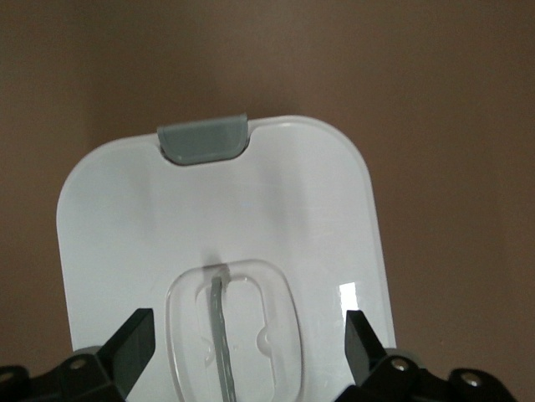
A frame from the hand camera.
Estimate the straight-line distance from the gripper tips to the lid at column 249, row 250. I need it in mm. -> Something like 79 mm.
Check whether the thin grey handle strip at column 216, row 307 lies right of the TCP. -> No.
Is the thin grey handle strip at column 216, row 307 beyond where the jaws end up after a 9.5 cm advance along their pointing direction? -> No.
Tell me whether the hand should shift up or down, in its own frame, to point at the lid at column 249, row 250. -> Move up.
